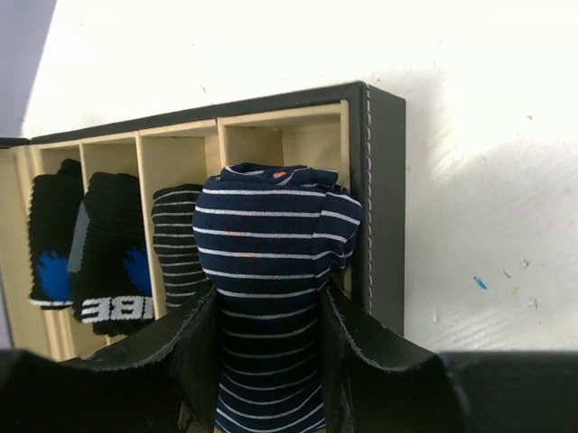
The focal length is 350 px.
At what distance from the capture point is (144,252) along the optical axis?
19.7cm

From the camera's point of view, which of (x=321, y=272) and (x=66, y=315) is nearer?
(x=321, y=272)

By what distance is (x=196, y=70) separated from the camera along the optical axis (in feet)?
0.71

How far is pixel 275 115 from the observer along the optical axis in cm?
13.3

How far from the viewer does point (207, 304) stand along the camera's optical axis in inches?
4.14

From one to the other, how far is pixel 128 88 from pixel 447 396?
284mm

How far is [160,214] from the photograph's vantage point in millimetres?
178

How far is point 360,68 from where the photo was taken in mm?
159

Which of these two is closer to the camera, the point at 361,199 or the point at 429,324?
the point at 361,199

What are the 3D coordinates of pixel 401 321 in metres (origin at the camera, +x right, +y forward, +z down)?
(0.050, 0.165, 0.048)

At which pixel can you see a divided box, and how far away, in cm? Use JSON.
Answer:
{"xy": [385, 179], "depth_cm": 13.5}

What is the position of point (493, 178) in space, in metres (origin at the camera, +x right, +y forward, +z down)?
(0.078, 0.138, -0.016)

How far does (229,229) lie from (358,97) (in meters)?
0.06

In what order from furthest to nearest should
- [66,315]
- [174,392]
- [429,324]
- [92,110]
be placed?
[92,110], [66,315], [429,324], [174,392]

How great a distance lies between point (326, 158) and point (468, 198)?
0.07m

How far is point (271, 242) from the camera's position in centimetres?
10.7

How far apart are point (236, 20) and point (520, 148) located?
0.514ft

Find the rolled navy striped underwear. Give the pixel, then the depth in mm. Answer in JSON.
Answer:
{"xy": [271, 234], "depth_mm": 107}

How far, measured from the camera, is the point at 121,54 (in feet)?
0.83
